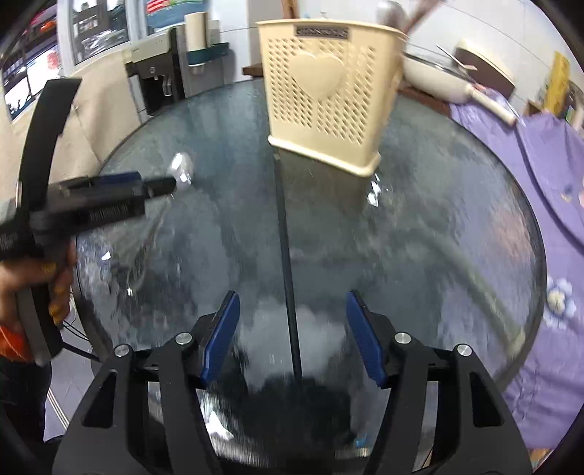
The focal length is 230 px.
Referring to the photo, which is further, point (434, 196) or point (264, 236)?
point (434, 196)

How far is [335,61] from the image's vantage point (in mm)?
147

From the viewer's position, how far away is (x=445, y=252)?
0.550ft

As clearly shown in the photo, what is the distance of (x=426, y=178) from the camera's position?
0.233 metres

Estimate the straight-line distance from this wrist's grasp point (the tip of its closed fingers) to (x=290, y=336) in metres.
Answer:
0.026

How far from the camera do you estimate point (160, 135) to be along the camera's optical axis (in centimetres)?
31.5

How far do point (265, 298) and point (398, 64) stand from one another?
220mm

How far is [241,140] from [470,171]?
1.134ft

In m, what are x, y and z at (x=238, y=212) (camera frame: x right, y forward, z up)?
(-0.048, 0.194, 0.021)

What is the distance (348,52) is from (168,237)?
222mm

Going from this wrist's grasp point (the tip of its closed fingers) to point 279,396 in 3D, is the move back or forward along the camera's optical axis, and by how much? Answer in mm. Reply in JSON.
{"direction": "back", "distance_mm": 23}

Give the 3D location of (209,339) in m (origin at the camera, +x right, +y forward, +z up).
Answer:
(-0.031, 0.074, -0.039)

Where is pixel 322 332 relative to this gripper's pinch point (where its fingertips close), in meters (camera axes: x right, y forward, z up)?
(0.018, 0.003, -0.025)

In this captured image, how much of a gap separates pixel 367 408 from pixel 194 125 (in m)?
0.427

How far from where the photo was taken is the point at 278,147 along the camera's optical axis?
26.3cm

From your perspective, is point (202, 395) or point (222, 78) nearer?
point (202, 395)

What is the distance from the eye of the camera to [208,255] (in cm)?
16.7

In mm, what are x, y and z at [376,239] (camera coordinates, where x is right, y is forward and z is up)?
(69, 176, -3)

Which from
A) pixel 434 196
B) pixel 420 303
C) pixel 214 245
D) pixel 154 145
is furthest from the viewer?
pixel 154 145

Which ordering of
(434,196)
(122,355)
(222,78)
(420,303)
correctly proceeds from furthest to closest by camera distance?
(222,78) > (434,196) > (420,303) > (122,355)

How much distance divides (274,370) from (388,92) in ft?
0.743

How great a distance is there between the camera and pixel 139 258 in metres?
0.163

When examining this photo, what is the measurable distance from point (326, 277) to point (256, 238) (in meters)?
0.063

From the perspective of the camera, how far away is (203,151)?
0.870ft

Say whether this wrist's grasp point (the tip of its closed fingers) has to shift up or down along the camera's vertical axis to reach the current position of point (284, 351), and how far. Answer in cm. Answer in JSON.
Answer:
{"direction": "down", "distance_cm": 3.4}

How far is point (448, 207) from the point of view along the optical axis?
20.3cm

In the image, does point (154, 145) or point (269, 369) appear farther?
point (154, 145)
